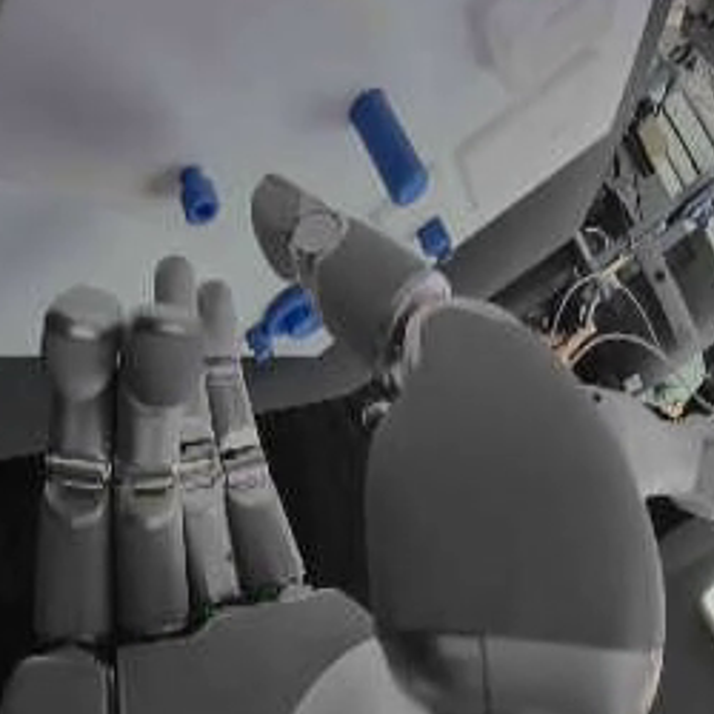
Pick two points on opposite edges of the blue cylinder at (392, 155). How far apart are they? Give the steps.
Real size ≈ 4.0 cm
Opposite edges: (360, 98), (416, 197)
Size in pixels = √((416 - 360)² + (197 - 98)²) = 114 px
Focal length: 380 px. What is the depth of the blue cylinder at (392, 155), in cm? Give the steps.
Depth = focal length × real size / size in pixels = 380 × 4.0 / 114 = 13.3 cm
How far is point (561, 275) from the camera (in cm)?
126.5
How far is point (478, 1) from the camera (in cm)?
12.5
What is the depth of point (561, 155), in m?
0.29
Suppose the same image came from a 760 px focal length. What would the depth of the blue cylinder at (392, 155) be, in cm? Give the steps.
Depth = focal length × real size / size in pixels = 760 × 4.0 / 114 = 26.7 cm
